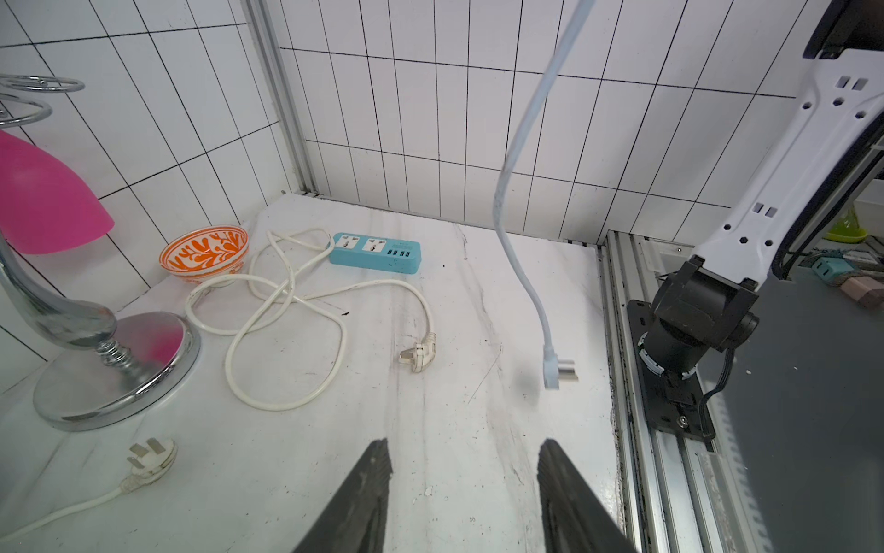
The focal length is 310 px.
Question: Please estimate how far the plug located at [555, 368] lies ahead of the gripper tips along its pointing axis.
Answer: 0.222 m

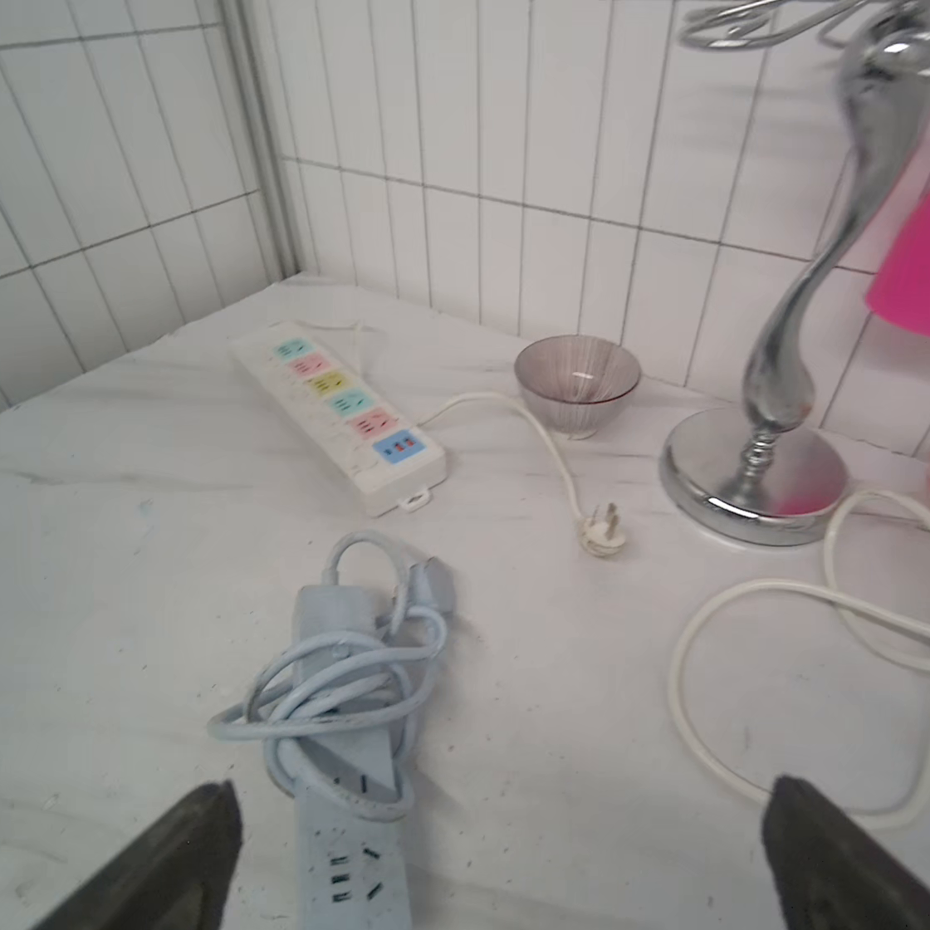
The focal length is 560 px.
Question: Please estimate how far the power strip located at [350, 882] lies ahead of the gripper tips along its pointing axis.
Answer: 0.085 m

